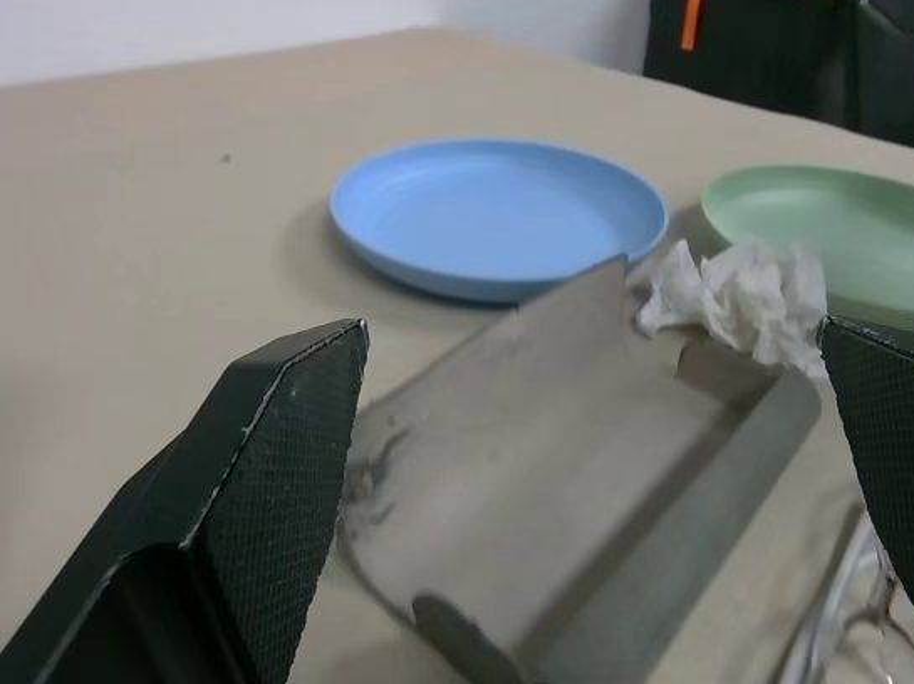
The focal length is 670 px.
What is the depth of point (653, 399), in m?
0.280
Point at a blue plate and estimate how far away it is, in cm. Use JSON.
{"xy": [490, 222], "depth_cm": 39.4}
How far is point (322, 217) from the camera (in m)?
0.398
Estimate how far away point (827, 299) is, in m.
0.332
